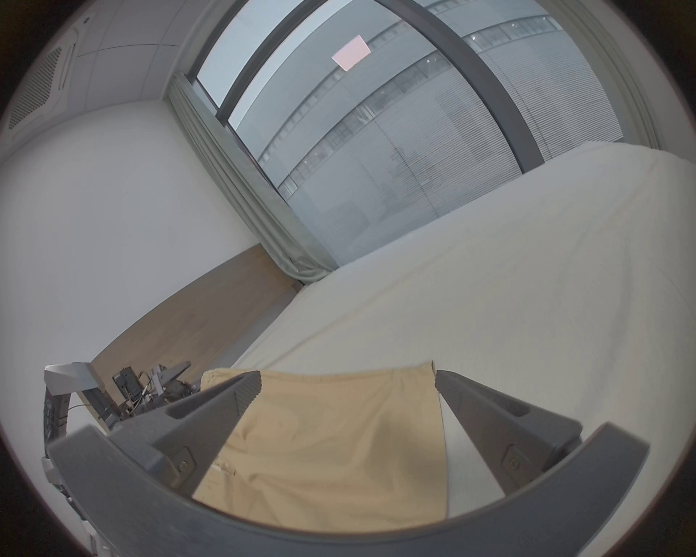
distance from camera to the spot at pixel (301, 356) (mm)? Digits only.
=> 479
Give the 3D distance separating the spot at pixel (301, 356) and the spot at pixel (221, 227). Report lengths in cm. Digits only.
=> 116.0
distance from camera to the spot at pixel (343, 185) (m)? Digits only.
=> 1.058
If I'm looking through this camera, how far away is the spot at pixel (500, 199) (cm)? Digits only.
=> 51.3
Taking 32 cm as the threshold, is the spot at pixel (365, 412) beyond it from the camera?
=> No.
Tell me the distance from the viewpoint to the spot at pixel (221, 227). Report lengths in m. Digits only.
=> 1.150
